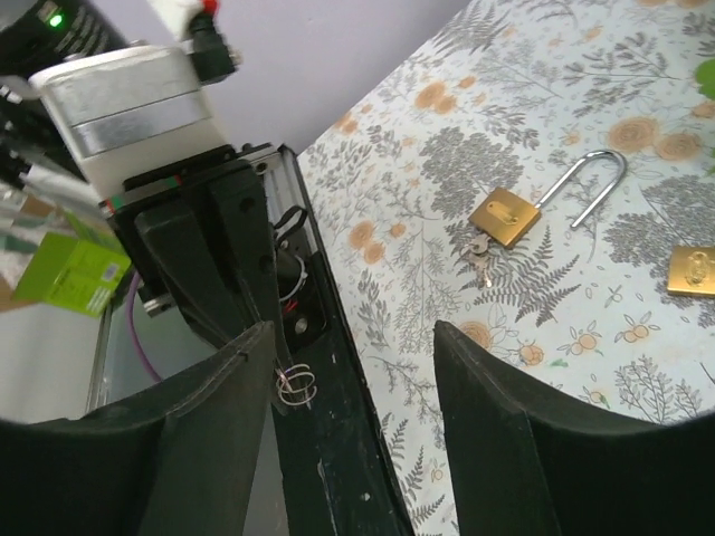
Input: Current distance from fingertips to the small brass padlock @ (690, 274)?
Output: 28.4 centimeters
